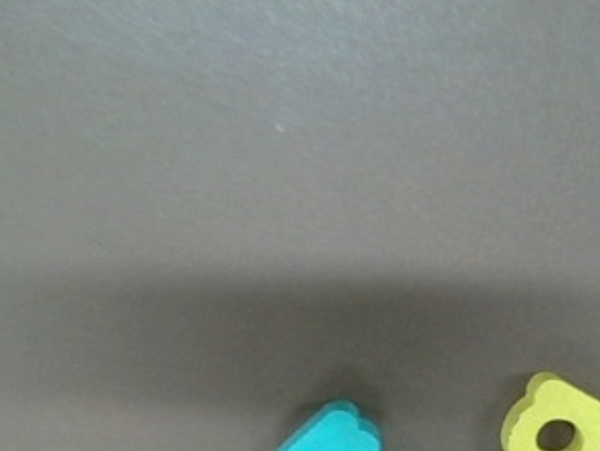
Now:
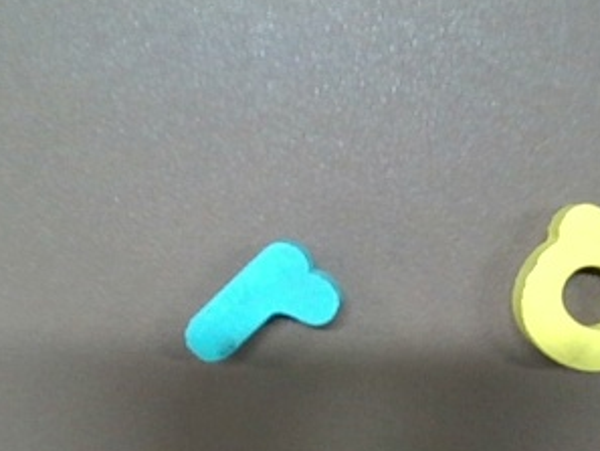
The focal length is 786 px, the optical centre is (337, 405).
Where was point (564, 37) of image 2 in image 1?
[538, 260]
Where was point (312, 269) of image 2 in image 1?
[360, 425]
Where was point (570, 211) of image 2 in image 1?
[542, 383]
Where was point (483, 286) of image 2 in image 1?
[481, 428]
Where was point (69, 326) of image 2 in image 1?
out of view
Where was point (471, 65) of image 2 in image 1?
[472, 281]
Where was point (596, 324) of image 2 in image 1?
out of view
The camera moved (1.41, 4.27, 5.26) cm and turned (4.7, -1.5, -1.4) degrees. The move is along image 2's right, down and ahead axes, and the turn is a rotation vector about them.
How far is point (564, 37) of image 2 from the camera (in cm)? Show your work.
Match in image 1: (538, 260)
Lens distortion: small
Corrected for the turn = (538, 260) rotated by (-4.7, 1.5, 1.4) degrees = (560, 330)
Parallax in y = 330 − 37 = 293 px
Pixels from centre = 330 − 405 = -75 px
Depth = (focal length × move down − pixels from centre × move ahead) ÷ parallax = (786 × 4.27 − (-75) × 5.26) ÷ 293 = (3356.22 − (-394.5)) ÷ 293 = 3750.72 ÷ 293 = 12.8 cm
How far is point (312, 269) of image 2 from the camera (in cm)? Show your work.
Match in image 1: (360, 425)
Lens distortion: small
Corrected for the turn = (360, 425) rotated by (-4.7, 1.5, 1.4) degrees = (380, 491)
Parallax in y = 491 − 269 = 222 px
Pixels from centre = 491 − 405 = 86 px
Depth = (focal length × move down − pixels from centre × move ahead) ÷ parallax = (786 × 4.27 − 86 × 5.26) ÷ 222 = (3356.22 − 452.36) ÷ 222 = 2903.86 ÷ 222 = 13.1 cm
